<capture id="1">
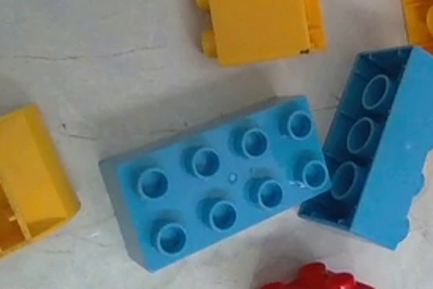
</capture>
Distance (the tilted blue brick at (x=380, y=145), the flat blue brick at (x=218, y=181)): 5 centimetres.
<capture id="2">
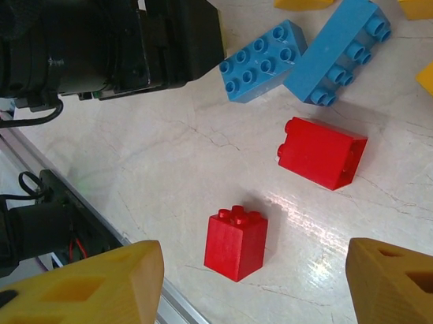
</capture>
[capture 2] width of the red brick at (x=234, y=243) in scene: 4 centimetres.
